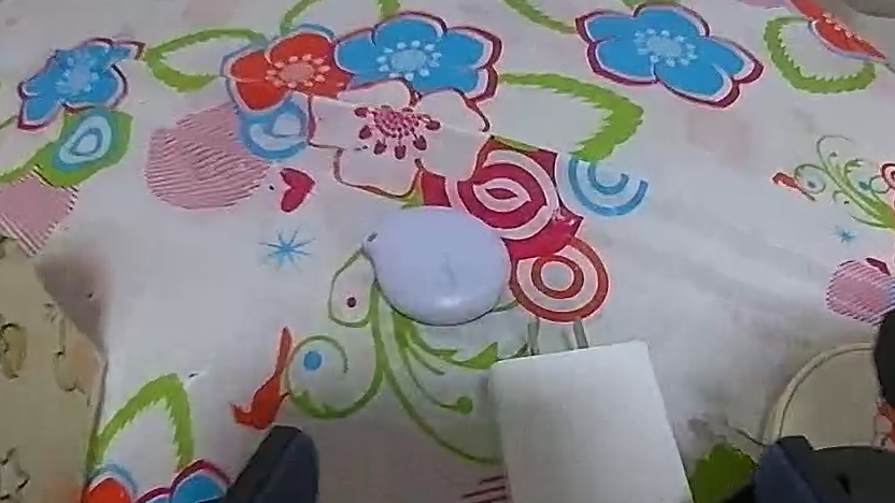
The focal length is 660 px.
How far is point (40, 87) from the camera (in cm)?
25.7
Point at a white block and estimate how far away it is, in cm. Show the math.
Location: (582, 421)
Edges: (505, 468), (672, 436)
Size in the image = √((672 − 505)² + (468 − 436)²) = 170 px
Actual size ≈ 3.8 cm
Depth = focal length × actual size ÷ size in the image = 660 × 3.8 ÷ 170 = 14.8 cm
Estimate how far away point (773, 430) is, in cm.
16.1
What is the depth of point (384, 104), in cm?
24.7
